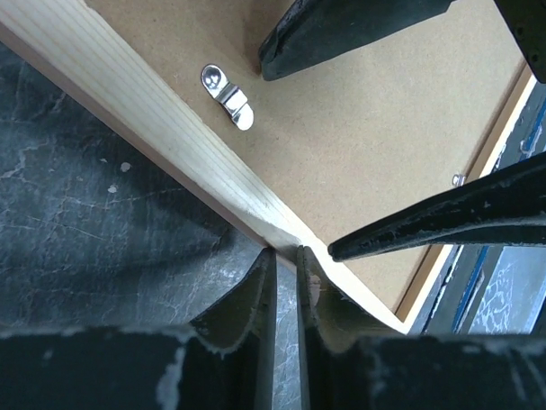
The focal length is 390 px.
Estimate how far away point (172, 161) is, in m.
0.10
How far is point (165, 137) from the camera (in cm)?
10.1
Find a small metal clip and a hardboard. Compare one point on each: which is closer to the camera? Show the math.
Small metal clip: pixel (224, 92), depth ≈ 12.0 cm
Hardboard: pixel (364, 135), depth ≈ 17.6 cm
Compare the depths: 12.0 < 17.6
Closer: small metal clip
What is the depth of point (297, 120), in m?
0.15
